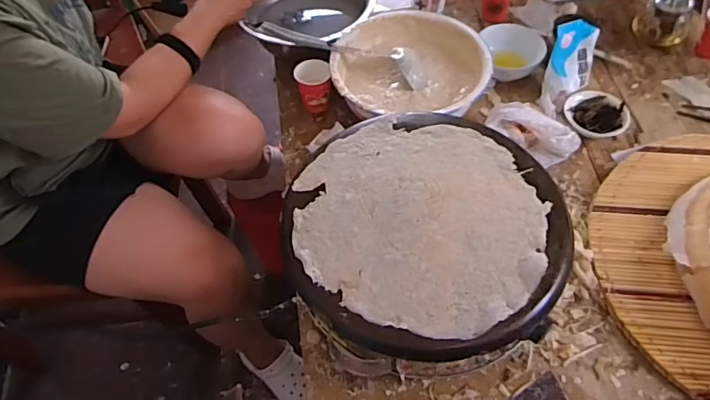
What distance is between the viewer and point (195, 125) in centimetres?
83.2

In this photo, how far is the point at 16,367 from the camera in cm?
133.9

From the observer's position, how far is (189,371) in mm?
1296

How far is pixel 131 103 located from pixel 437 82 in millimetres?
563

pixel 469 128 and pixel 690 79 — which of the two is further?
pixel 690 79

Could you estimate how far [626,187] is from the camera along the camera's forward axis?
34.36 inches

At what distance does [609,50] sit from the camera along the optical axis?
110.7cm

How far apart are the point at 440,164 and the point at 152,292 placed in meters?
0.515

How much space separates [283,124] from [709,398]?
0.848m

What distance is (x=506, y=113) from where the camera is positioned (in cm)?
94.1

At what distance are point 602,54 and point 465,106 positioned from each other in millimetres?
412

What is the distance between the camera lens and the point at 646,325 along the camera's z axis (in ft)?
2.363

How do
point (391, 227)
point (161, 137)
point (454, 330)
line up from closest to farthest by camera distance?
point (454, 330)
point (391, 227)
point (161, 137)

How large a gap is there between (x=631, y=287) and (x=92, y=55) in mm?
952

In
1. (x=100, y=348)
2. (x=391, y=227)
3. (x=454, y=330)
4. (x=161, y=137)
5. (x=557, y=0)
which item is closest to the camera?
(x=454, y=330)

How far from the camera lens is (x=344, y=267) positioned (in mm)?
650

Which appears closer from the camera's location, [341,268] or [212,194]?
[341,268]

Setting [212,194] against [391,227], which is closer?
[391,227]

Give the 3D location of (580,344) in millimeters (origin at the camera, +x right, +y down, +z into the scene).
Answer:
(326, 208, 729)

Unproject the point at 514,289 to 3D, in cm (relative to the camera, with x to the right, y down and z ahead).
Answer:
(19.6, 11.0, 61.8)

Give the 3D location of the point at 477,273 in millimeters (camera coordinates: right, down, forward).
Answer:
(154, 92, 632)

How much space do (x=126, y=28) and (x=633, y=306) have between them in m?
1.719

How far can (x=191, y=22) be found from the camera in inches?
34.24
